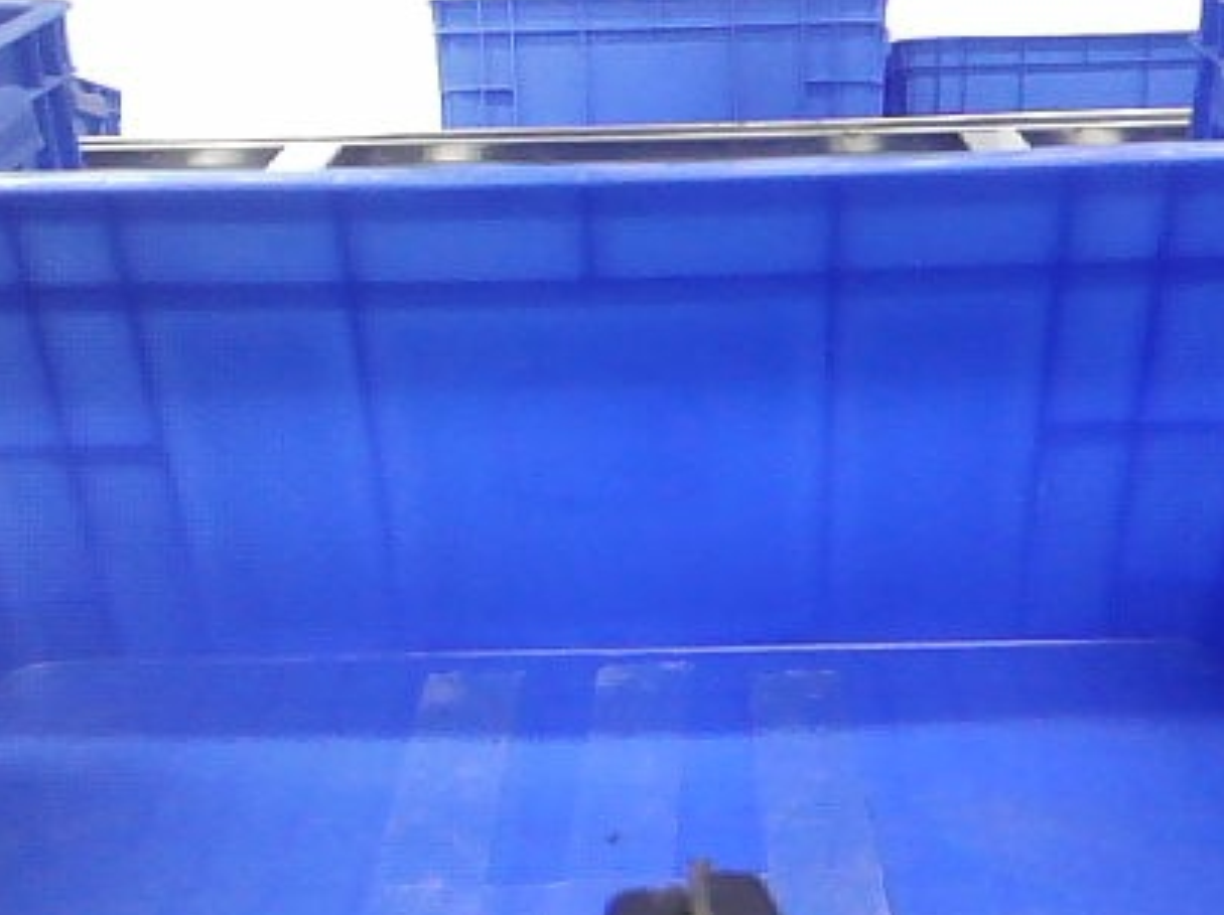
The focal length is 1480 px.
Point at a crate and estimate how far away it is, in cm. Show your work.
Location: (763, 49)
Edge pixels: (441, 63), (885, 52)
Span in pixels = √((885 - 441)² + (63 - 52)²) = 444 px
True span ≈ 35.9 cm
Distance = focal length · true span / span in pixels = 1480 · 35.9 / 444 = 119.7 cm
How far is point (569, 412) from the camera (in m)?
0.432
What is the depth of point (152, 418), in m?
0.435
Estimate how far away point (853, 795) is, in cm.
41.1
